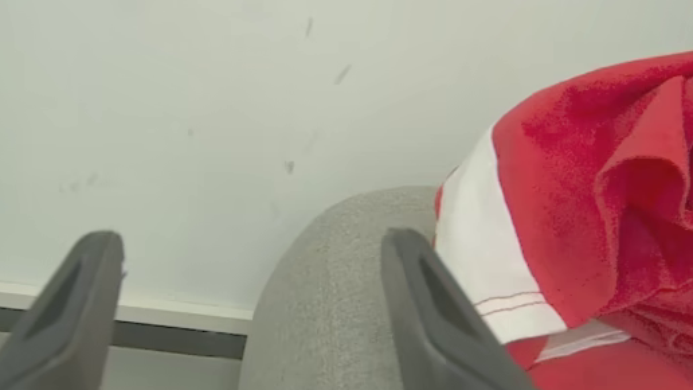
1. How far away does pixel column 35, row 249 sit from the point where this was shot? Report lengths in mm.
About 624 millimeters
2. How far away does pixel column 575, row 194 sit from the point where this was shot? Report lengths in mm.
About 246 millimeters
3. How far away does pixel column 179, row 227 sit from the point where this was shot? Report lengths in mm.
About 614 millimeters
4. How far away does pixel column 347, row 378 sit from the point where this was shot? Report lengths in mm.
About 316 millimeters
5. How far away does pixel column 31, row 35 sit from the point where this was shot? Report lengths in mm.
About 516 millimeters
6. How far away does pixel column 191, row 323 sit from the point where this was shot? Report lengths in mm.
About 664 millimeters
